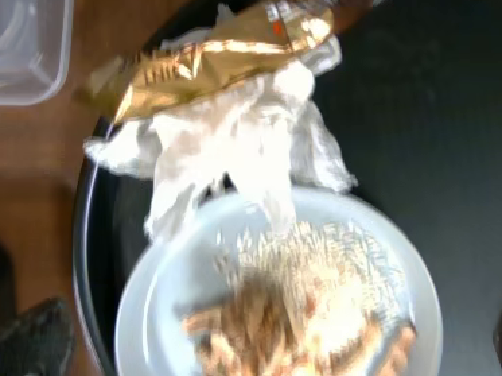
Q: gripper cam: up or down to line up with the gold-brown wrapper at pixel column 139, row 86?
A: up
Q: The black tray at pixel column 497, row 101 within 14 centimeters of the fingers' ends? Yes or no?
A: no
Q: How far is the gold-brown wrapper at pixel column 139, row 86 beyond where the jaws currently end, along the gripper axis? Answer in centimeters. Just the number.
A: 11.8
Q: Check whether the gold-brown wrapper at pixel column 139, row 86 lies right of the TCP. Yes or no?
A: no
